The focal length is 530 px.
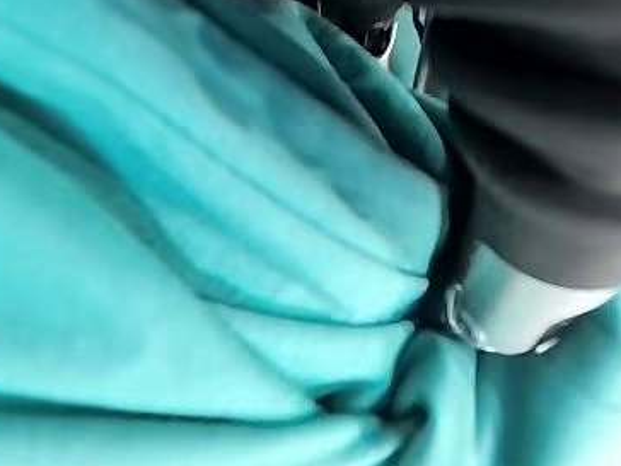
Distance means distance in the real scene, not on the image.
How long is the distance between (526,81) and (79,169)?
6.6 centimetres

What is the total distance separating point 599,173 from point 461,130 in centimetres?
2.1

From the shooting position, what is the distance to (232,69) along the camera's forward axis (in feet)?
0.29

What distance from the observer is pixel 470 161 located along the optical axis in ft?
0.28

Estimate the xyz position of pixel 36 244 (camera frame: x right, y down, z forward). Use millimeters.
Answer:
(-40, 2, 78)

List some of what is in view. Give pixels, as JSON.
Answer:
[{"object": "teal cloth", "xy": [101, 262]}]

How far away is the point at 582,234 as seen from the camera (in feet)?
0.28

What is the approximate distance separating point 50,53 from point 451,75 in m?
0.06

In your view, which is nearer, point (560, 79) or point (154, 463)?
point (560, 79)

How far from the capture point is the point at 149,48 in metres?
0.08

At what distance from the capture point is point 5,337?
3.03 inches

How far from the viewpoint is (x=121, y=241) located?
8.5 cm

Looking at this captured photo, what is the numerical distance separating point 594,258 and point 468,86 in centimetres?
3.8

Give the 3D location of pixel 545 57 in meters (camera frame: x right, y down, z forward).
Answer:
(0.029, -0.022, 0.067)

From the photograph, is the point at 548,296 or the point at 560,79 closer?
the point at 560,79

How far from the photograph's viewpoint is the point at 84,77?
81 millimetres

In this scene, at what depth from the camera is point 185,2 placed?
8.8 cm
